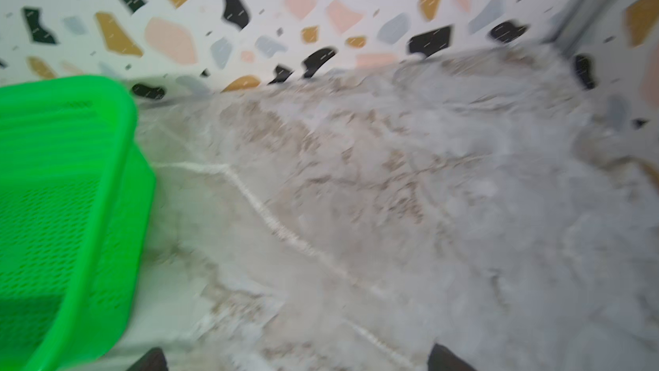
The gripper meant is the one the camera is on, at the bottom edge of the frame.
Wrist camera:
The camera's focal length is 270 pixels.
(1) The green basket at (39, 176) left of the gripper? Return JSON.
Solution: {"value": true}
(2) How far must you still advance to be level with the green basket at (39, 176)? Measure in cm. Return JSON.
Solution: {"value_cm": 24.9}
